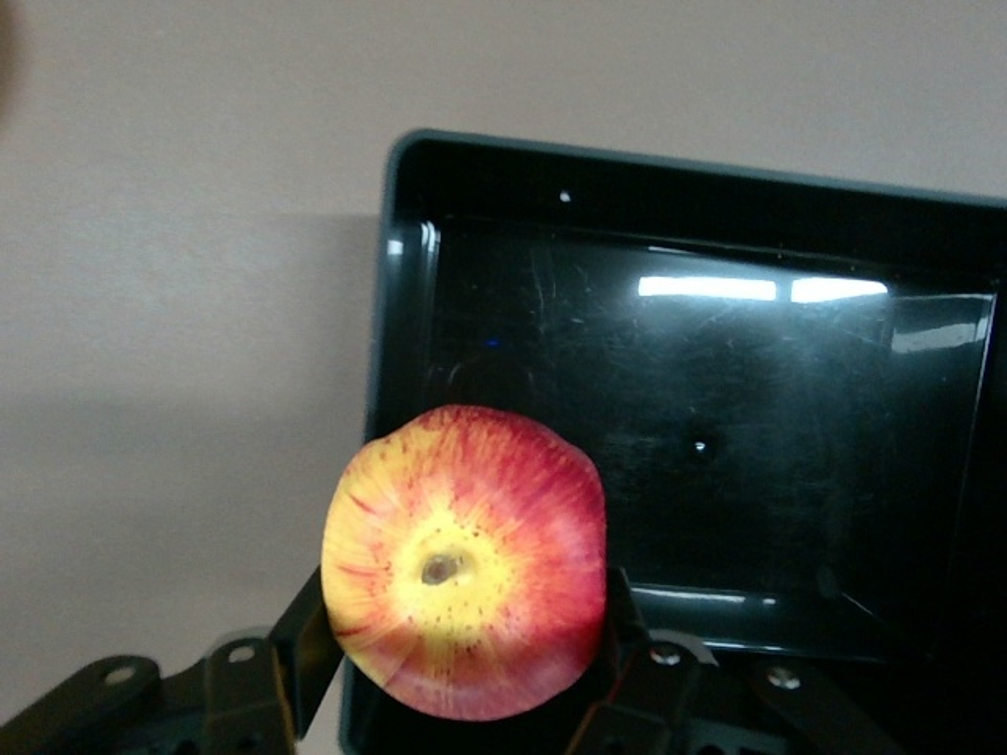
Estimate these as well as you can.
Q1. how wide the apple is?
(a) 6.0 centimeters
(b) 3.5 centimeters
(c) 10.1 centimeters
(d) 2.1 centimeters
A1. a

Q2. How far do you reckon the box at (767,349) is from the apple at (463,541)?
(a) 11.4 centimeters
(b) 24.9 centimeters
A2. b

